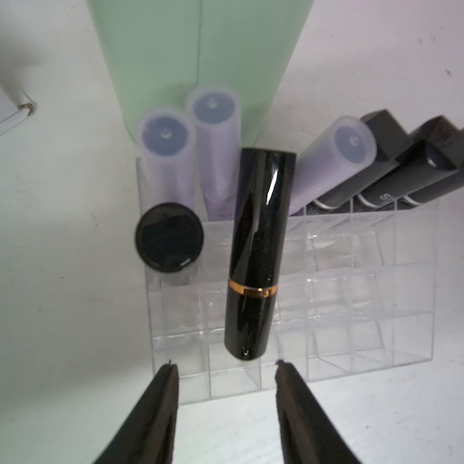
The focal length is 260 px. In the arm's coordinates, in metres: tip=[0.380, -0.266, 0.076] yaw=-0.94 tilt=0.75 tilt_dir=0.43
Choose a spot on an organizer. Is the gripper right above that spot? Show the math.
Organizer: at (385, 345)
Spot straight below the gripper: (209, 347)
Gap right in the picture ≈ 0.118 m
Gap up in the picture ≈ -0.002 m
Picture right, in the arm's axes = (cos(yaw), sin(yaw)) = (cos(-0.94), sin(-0.94)) = (0.590, -0.808)
Picture up, in the arm's axes = (-sin(yaw), cos(yaw)) = (0.808, 0.590)
Move = gap right × picture right + gap up × picture up = 0.118 × (0.590, -0.808) + (-0.002) × (0.808, 0.590) = (0.068, -0.097) m
Goal = tip + move = (0.380, -0.266) + (0.068, -0.097) = (0.448, -0.363) m
Distance to move = √(0.068² + (-0.097)²) = 0.118 m
Lined up (within 0.02 m)? 0.118 ≥ 0.02, so no
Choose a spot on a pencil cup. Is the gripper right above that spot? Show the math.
Pencil cup: at (203, 60)
Spot straight below the gripper: (209, 347)
Gap right in the picture ≈ -0.014 m
Gap up in the picture ≈ 0.099 m
Picture right, in the arm's axes = (cos(yaw), sin(yaw)) = (cos(-0.94), sin(-0.94)) = (0.590, -0.808)
Picture up, in the arm's axes = (-sin(yaw), cos(yaw)) = (0.808, 0.590)
Move = gap right × picture right + gap up × picture up = -0.014 × (0.590, -0.808) + 0.099 × (0.808, 0.590) = (0.072, 0.070) m
Goal = tip + move = (0.380, -0.266) + (0.072, 0.070) = (0.452, -0.196) m
Distance to move = √(0.072² + 0.070²) = 0.100 m
Lined up (within 0.02 m)? 0.100 ≥ 0.02, so no
